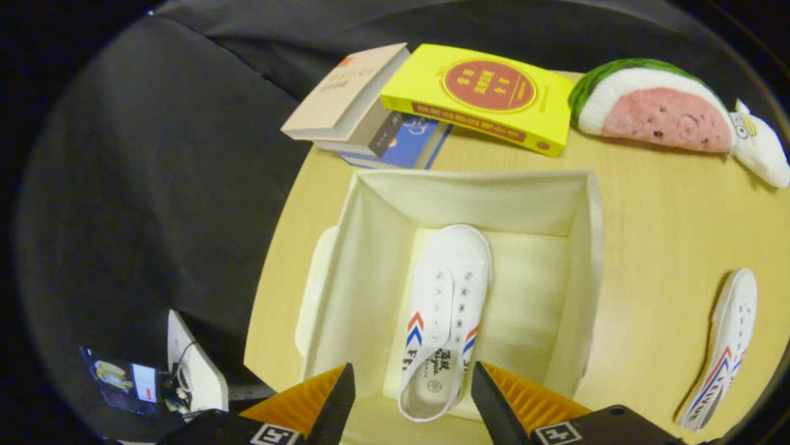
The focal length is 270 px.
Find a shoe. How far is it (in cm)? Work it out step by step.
Pixel: (449, 279)
Endpoints: (408, 318), (477, 328)
Apparent size = √((477 - 408)² + (328 - 318)²) = 70 px
Real size ≈ 6.9 cm
Distance = focal length · real size / apparent size = 270 · 6.9 / 70 = 26.6 cm
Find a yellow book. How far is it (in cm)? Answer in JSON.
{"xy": [498, 96], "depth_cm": 29.9}
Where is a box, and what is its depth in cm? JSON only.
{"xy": [532, 210], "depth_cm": 21.3}
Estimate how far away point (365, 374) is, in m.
0.256
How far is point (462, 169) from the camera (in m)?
0.370
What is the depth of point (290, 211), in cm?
50.5
